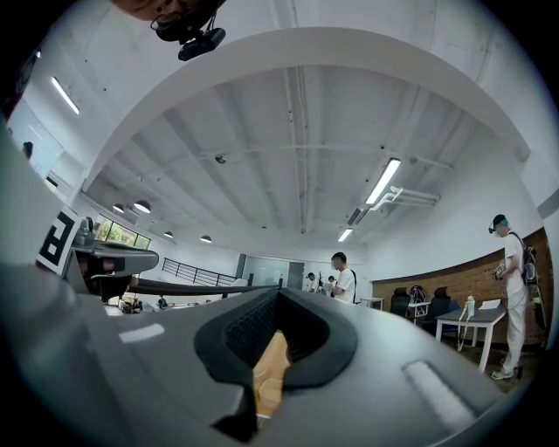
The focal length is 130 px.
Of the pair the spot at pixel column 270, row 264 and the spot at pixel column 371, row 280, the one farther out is the spot at pixel column 270, row 264.
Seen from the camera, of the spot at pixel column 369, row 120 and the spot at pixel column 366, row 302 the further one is the spot at pixel column 366, row 302.
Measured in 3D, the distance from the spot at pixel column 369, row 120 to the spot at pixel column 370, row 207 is 5.4 ft.
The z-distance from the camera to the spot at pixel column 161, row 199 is 14.3 ft.
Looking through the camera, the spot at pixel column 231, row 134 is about 6.7 ft away.
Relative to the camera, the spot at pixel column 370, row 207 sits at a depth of 8.0 ft.
